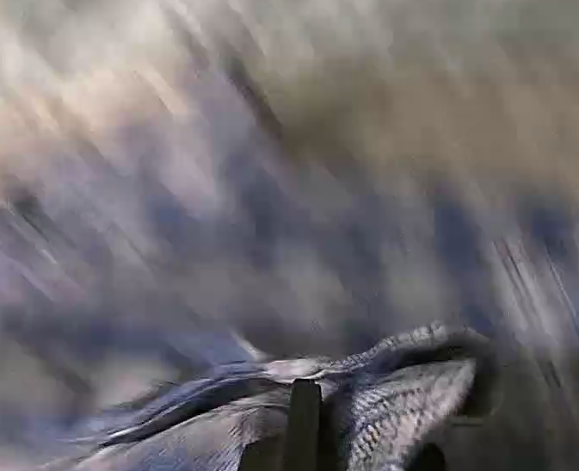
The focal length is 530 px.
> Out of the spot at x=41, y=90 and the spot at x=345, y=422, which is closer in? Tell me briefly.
It's the spot at x=345, y=422.
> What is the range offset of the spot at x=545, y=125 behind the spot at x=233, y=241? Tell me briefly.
By about 47 mm.
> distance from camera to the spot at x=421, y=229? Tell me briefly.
Approximately 234 mm.
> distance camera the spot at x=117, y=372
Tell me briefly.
Depth: 201 mm.
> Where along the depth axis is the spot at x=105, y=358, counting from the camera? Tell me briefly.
Approximately 208 mm.
